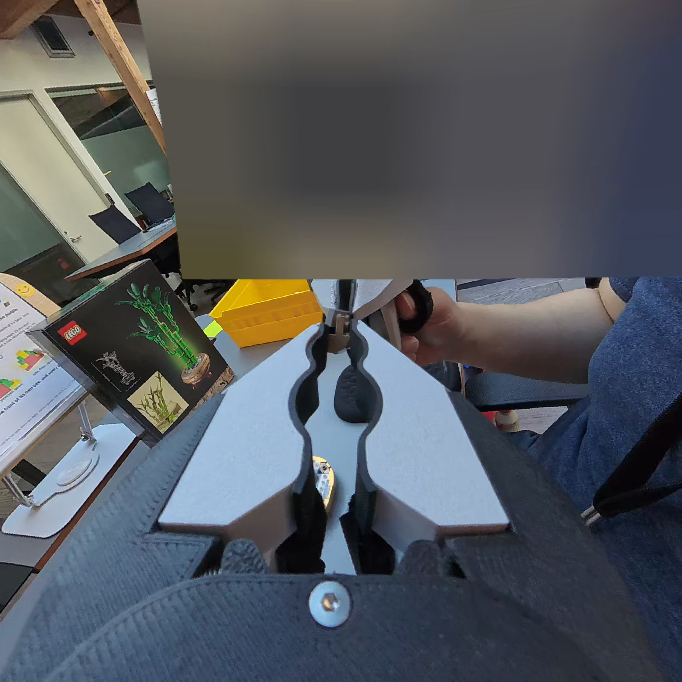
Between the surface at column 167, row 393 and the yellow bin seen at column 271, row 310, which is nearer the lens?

the surface at column 167, row 393

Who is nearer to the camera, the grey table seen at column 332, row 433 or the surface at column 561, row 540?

the surface at column 561, row 540

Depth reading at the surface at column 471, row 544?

59 millimetres

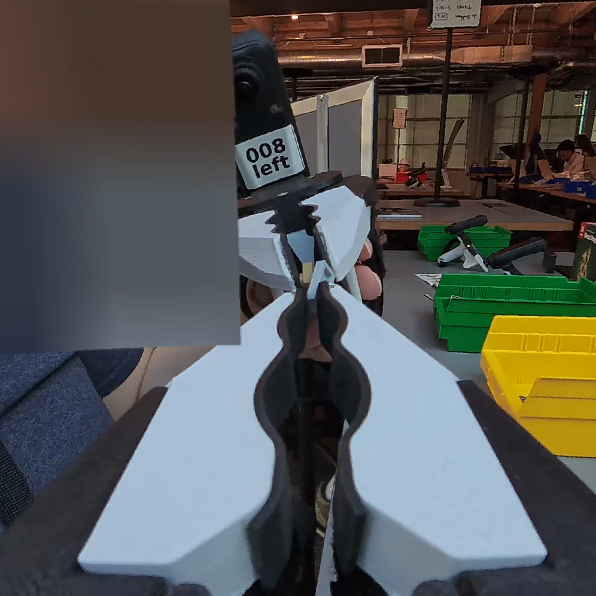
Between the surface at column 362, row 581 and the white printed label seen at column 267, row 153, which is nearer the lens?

the white printed label seen at column 267, row 153

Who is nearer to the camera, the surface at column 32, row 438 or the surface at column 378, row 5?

the surface at column 32, row 438

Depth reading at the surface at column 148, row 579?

61 millimetres

